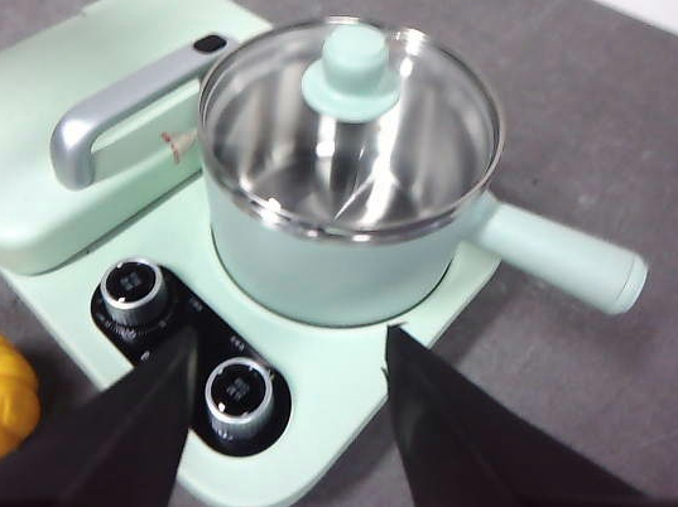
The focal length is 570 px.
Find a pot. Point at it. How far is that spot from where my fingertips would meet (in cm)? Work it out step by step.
Where the fingertips would meet: pixel (293, 346), depth ≈ 12.3 cm
Pot: pixel (350, 105), depth ≈ 27.5 cm
Ahead = object depth - fingertip depth = 27.5 - 12.3 = 15.2 cm
Right of the fingertips ≈ 2.9 cm
Down from the fingertips ≈ -8.0 cm
Straight-line distance = √(ahead² + right² + down²) = √(15.2² + 2.9² + (-8.0)²) = 17.4 cm
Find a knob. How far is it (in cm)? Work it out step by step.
Position in the image: (131, 288)
Edges: (123, 259), (145, 324)
Size in the image = √((145 - 123)² + (324 - 259)²) = 69 px
True size ≈ 3.8 cm
Depth = focal length · true size / size in the image = 570 · 3.8 / 69 = 31.4 cm
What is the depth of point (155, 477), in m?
0.10
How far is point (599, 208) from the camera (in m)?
0.45
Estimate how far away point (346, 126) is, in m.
0.31
